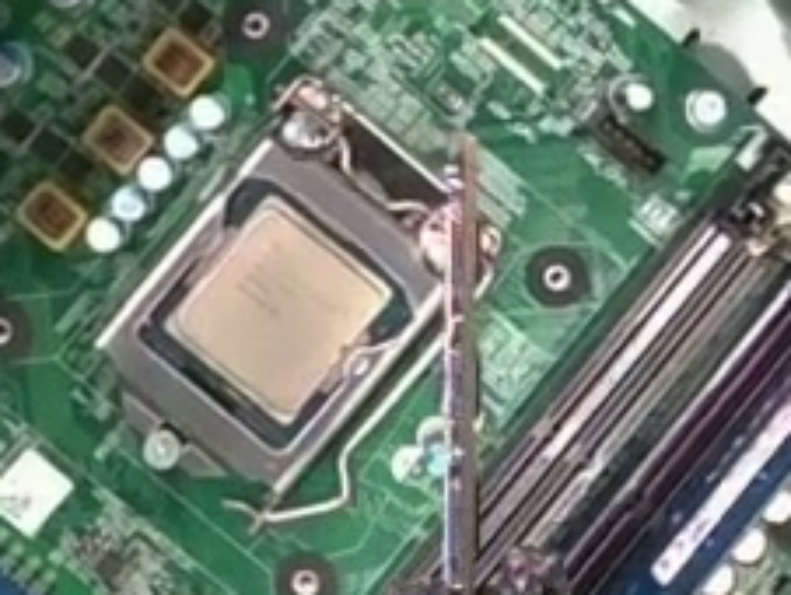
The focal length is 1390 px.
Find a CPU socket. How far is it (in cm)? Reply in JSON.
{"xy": [295, 292], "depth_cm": 25.8}
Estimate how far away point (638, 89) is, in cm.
25.7
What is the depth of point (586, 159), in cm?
26.8
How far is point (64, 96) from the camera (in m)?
0.26
